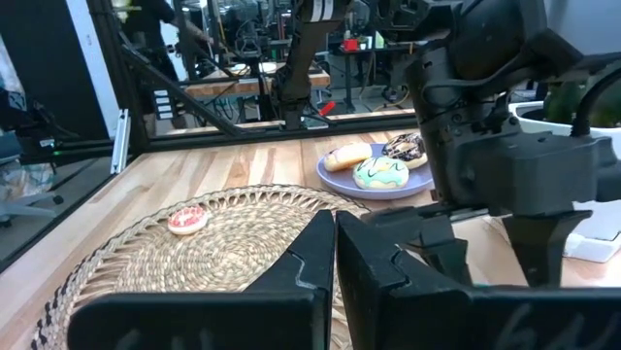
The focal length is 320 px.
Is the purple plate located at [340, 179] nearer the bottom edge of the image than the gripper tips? No.
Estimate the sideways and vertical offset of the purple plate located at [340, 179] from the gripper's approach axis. Right by 37 millimetres / down by 130 millimetres.
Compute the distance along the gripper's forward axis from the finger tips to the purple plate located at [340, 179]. 382 millimetres.
